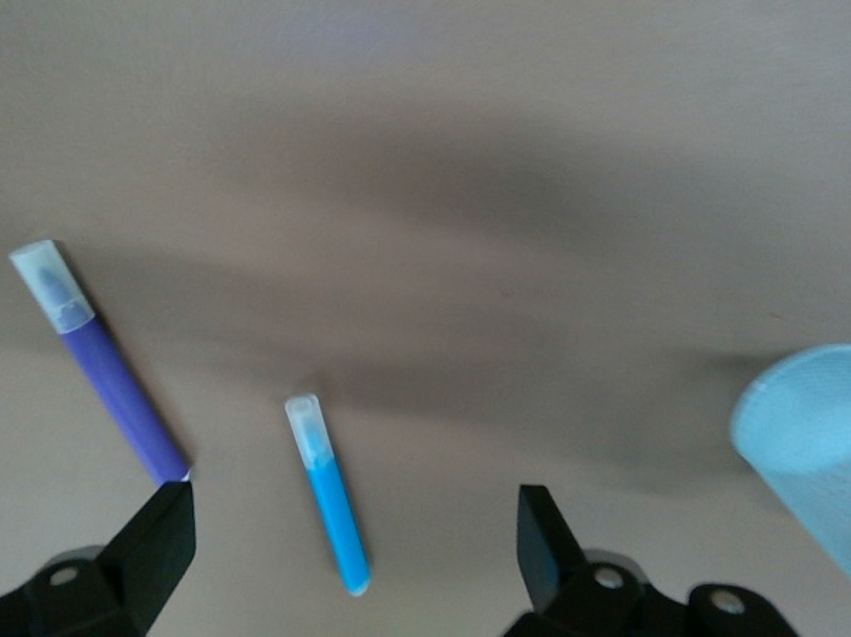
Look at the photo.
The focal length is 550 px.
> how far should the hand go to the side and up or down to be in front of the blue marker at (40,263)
In its own frame, the gripper should go toward the blue marker at (40,263) by 12.8cm left and 6.7cm up.
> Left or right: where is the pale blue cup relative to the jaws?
To line up with the pale blue cup, the gripper must shift right.
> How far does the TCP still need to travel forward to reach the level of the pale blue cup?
For the fingertips to be even with the pale blue cup, the arm must advance 10.6cm.
